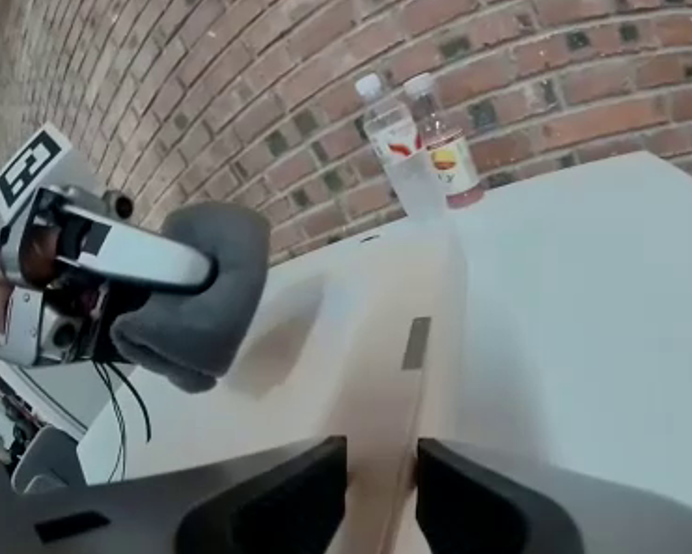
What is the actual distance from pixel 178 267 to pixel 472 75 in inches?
17.83

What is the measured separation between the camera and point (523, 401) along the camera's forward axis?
14.6cm

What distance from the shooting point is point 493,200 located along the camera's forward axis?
14.99 inches

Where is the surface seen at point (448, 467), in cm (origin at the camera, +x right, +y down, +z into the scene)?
(3.1, 5.9, 7.2)

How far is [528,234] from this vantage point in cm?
27.3

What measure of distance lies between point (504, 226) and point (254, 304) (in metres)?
0.30

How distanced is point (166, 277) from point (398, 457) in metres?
0.14

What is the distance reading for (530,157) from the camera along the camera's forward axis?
381 millimetres

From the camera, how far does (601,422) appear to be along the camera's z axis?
10.4cm

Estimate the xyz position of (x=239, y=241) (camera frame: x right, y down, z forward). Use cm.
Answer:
(-6.3, -2.1, 16.5)

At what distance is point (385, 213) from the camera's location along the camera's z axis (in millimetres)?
538

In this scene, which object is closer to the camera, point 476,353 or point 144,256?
point 144,256

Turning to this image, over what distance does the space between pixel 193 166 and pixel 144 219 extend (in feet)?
1.11

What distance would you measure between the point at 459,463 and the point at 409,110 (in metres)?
0.43

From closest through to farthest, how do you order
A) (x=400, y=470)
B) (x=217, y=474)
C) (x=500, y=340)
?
1. (x=217, y=474)
2. (x=400, y=470)
3. (x=500, y=340)

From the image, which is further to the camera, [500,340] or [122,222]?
[500,340]

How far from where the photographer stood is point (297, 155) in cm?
53.1

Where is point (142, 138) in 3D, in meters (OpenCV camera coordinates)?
(-0.532, -0.361, 0.630)

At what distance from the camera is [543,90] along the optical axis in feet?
1.05

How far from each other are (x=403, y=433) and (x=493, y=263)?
0.731 ft

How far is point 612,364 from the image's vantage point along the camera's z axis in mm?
123

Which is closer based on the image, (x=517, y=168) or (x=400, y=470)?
(x=400, y=470)

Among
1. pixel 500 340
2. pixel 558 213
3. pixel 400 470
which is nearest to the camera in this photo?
pixel 400 470
